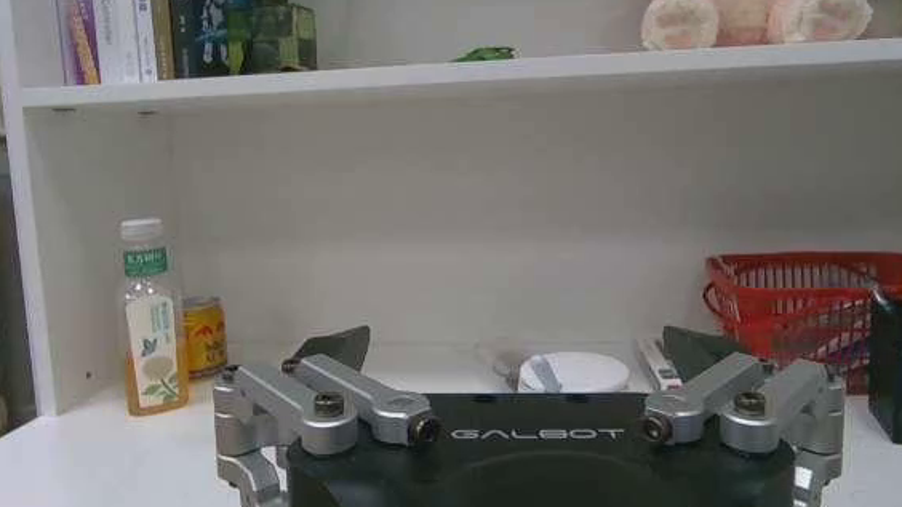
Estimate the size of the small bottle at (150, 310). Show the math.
True size ~ 20.4 cm
Edge pixels: (143, 220), (159, 411)
Apparent size = sqrt((159 - 143)**2 + (411 - 220)**2) = 192 px
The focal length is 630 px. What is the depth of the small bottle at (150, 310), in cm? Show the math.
Depth = focal length * true size / apparent size = 630 * 20.4 / 192 = 66.9 cm
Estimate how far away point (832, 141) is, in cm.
77.0
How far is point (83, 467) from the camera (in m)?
0.56
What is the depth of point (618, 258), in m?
0.82
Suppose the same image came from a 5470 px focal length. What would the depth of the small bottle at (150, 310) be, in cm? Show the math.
Depth = focal length * true size / apparent size = 5470 * 20.4 / 192 = 581.2 cm
